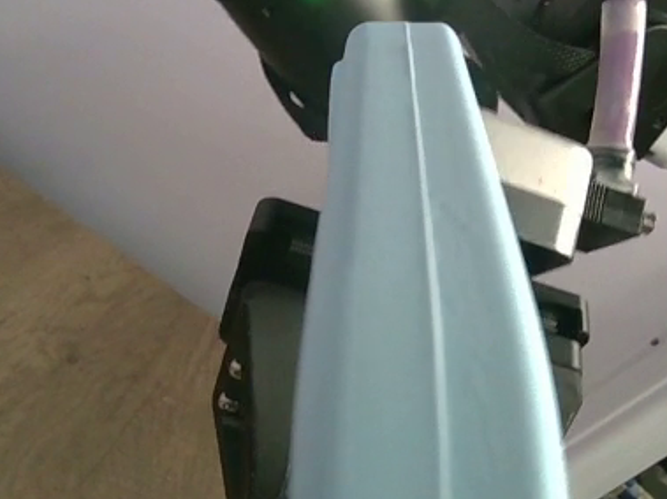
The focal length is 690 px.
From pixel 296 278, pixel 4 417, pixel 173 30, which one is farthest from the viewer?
pixel 173 30

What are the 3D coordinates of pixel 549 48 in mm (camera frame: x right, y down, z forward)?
(71, -66, 218)

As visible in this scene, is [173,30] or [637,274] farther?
[637,274]

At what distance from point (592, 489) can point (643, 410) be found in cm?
5.8

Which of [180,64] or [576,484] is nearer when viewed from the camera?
[576,484]

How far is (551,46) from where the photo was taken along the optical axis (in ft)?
0.71

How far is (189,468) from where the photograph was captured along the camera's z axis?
52.8cm

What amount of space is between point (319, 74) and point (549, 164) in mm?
101

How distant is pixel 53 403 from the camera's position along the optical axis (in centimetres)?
49.8

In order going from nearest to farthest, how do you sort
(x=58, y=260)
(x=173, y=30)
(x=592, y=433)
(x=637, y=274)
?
(x=592, y=433), (x=58, y=260), (x=173, y=30), (x=637, y=274)

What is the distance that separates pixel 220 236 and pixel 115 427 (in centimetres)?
26.4

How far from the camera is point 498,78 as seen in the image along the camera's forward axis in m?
0.22

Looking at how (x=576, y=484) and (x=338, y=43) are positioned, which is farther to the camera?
(x=576, y=484)

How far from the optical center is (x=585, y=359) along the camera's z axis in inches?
29.64

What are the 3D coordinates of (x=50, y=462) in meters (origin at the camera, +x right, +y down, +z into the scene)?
(-0.181, 0.137, 0.459)

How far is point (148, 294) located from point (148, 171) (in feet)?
0.43

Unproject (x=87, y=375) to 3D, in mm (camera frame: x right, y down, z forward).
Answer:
(-185, 95, 537)

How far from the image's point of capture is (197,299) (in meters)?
0.76

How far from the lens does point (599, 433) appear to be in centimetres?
38.5

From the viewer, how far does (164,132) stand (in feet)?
2.29

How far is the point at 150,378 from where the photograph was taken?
22.69 inches

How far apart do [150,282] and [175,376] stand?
4.74 inches

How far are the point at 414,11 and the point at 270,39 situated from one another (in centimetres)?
4.7
